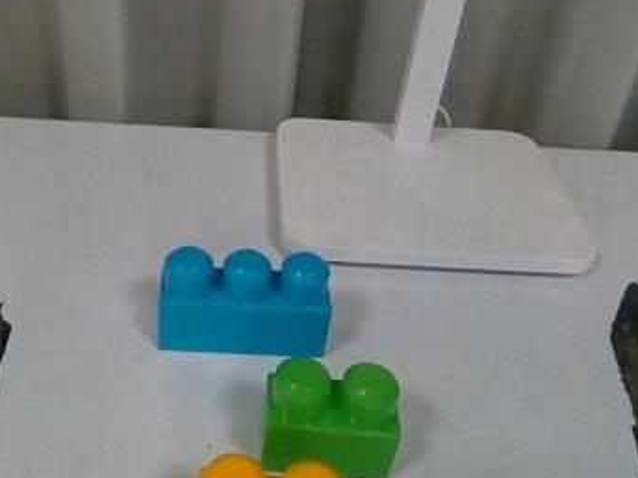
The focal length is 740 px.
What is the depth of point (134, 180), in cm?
58.6
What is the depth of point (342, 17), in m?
0.665
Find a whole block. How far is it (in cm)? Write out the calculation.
Pixel: (242, 306)
Edges: (161, 297), (331, 305)
Size in pixels = √((331 − 161)² + (305 − 297)²) = 170 px
Physical size ≈ 9.4 cm
Depth = focal length × physical size / size in pixels = 740 × 9.4 / 170 = 40.9 cm
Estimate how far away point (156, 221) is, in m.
0.540
